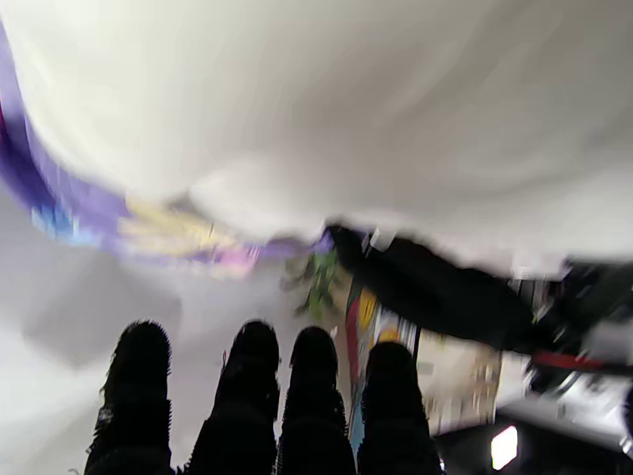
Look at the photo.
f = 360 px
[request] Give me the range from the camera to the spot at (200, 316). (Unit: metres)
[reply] 0.865 metres
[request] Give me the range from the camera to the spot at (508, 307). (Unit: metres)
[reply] 0.252 metres
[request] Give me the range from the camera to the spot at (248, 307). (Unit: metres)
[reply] 0.962 metres
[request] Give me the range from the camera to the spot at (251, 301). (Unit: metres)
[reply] 0.971 metres
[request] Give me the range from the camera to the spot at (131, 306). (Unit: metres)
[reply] 0.719 metres
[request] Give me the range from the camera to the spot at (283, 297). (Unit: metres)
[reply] 1.045 metres
